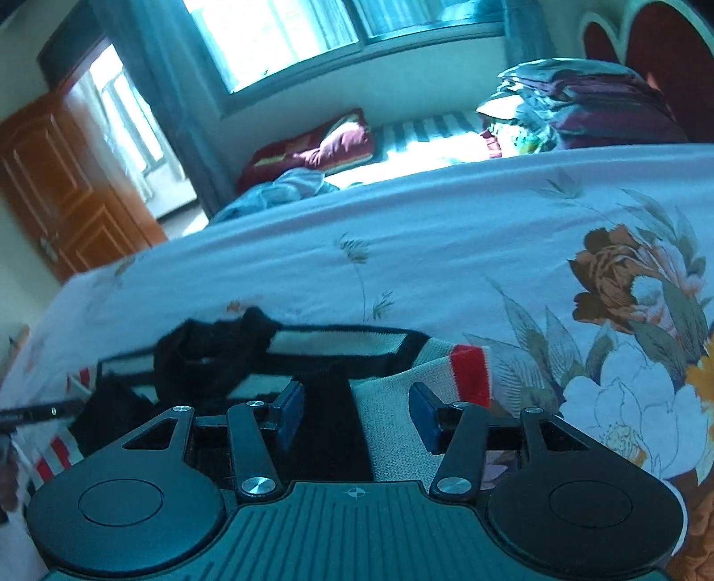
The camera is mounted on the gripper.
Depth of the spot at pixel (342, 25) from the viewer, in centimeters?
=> Around 127.8 centimeters.
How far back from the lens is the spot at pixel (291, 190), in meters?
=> I'd estimate 0.836 meters.
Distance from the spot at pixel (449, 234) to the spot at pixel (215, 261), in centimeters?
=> Somewhere around 30.2 centimeters.
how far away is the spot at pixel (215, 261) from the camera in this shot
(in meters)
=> Around 0.419 meters.
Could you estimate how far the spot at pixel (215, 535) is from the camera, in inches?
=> Close to 1.7 inches.
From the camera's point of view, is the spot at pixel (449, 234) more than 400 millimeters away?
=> No.
